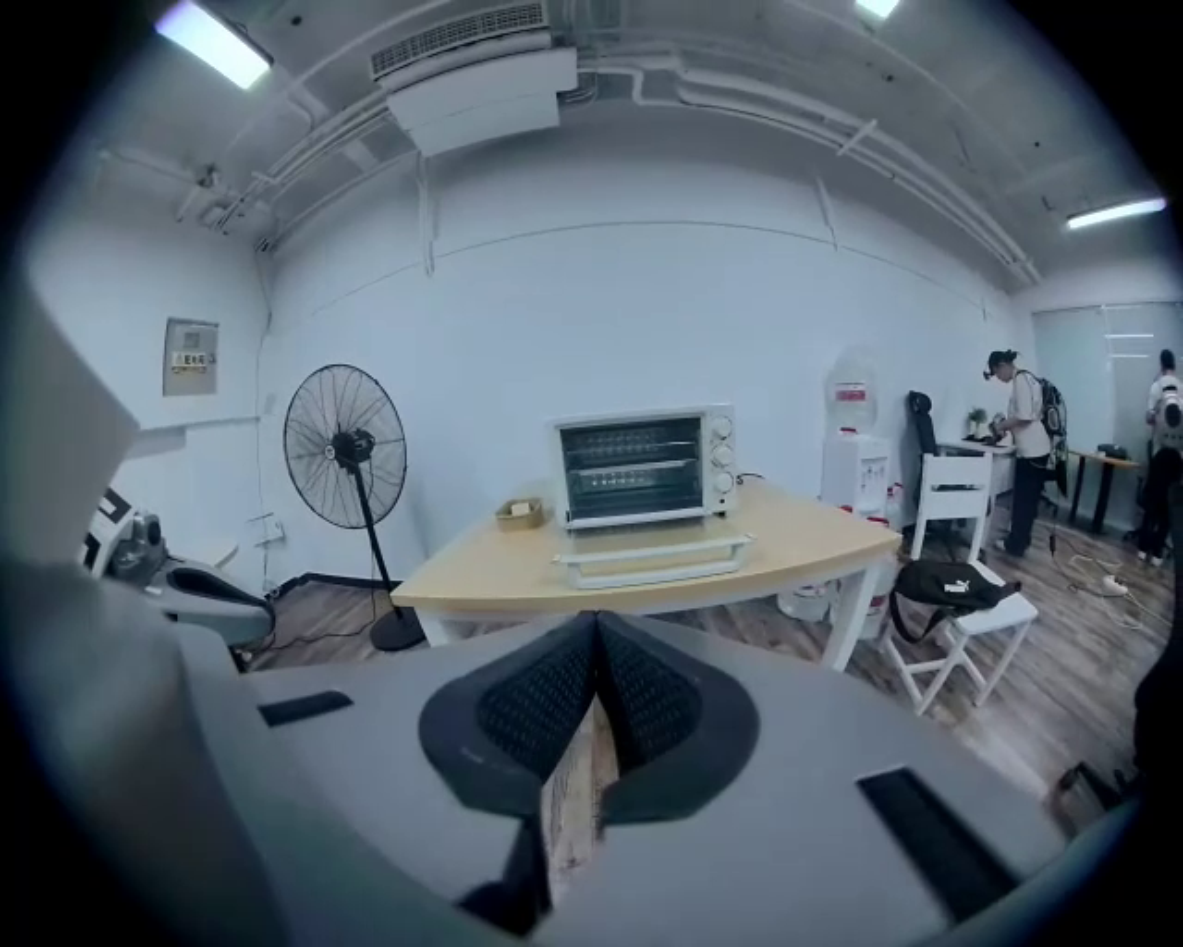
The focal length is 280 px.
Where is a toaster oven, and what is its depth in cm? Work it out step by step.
Pixel: (642, 465)
Endpoints: (556, 475), (734, 459)
Apparent size = √((734 - 556)² + (475 - 459)²) = 179 px
Actual size ≈ 40.5 cm
Depth = focal length × actual size / apparent size = 280 × 40.5 / 179 = 63.4 cm
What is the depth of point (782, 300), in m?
1.314
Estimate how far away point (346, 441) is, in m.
1.059
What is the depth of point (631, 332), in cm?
138.9
